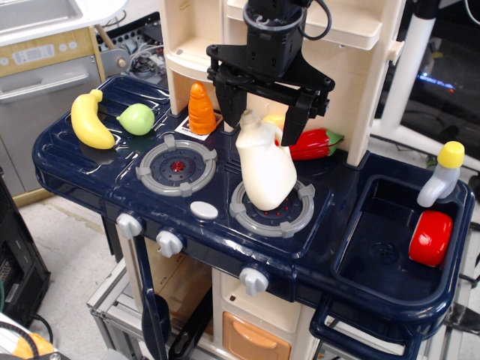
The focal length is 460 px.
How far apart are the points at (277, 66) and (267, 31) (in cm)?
3.3
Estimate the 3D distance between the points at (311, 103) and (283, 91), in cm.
2.6
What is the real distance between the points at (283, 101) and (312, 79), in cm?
3.1
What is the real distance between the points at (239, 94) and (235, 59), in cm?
4.0
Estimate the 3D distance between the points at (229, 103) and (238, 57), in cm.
3.9
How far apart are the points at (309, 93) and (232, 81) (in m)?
0.063
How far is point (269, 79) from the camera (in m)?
0.336
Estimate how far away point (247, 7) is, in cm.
31.3
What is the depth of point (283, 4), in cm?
28.8
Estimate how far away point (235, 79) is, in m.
0.363
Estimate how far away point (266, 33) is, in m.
0.300
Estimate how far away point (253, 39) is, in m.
0.319
